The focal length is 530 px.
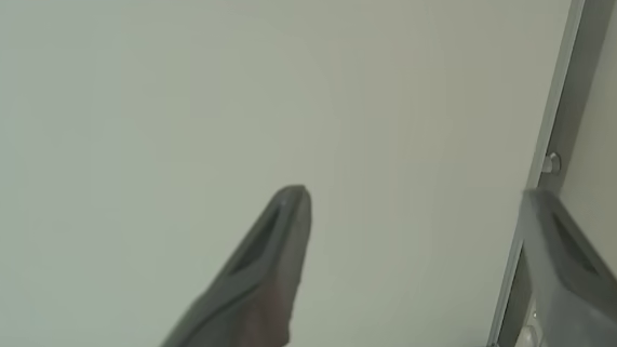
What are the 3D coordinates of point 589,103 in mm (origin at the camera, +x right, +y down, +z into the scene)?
(402, -100, 704)

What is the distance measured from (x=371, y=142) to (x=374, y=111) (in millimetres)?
44

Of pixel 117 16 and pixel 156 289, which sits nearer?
pixel 117 16

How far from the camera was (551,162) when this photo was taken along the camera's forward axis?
2.461 feet

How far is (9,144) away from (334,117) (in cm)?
37.6

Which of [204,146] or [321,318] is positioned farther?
[321,318]

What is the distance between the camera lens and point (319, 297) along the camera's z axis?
0.836m

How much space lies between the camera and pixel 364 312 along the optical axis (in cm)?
86.2

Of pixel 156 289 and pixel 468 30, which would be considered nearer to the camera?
pixel 468 30

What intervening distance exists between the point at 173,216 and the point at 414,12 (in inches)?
16.08

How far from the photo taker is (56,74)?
2.080 feet

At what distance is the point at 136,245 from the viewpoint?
75.3 centimetres

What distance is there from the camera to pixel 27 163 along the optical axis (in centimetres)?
67.7

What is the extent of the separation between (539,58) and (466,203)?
23.6 centimetres

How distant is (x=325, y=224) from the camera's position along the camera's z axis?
763mm

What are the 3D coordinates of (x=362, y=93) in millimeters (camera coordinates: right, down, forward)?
(69, -101, 667)

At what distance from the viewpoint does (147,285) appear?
0.785 m

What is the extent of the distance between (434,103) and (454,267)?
29.4 cm

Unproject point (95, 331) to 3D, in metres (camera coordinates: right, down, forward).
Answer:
(-0.298, 0.225, 0.815)

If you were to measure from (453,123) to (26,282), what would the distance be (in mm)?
601

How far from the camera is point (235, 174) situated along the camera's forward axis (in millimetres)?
715
